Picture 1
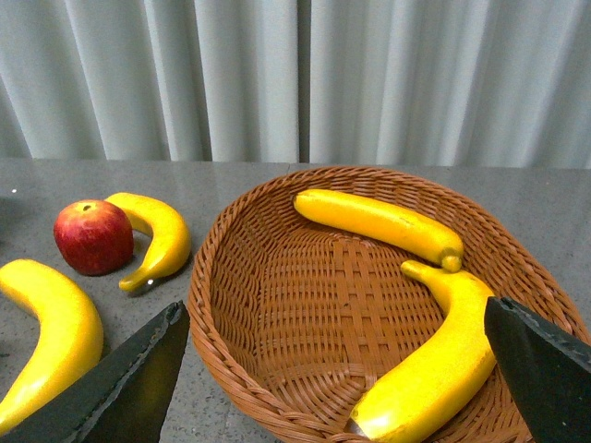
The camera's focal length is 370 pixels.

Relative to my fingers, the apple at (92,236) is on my left.
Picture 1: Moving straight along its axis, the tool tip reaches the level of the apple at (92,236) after 21.4 centimeters.
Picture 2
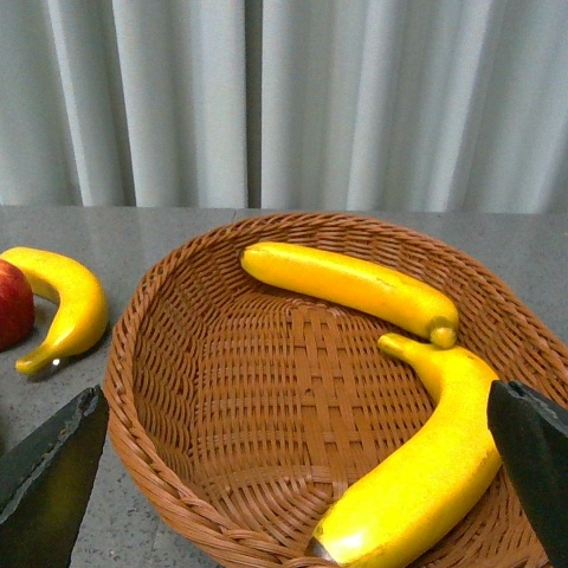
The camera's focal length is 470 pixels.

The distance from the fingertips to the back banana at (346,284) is 28.2 centimeters.
